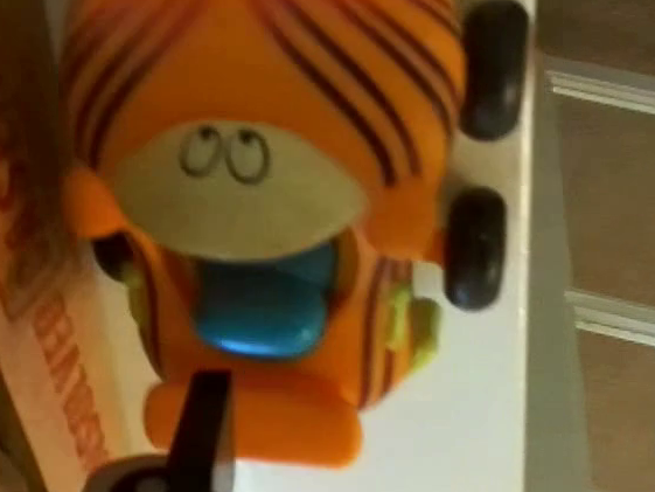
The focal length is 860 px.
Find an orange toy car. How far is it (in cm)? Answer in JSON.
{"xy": [278, 70], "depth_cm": 14.3}
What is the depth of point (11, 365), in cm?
20.1
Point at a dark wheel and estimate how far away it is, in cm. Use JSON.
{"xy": [495, 29], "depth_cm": 17.7}
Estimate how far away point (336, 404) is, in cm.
17.8
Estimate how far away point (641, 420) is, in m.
0.574
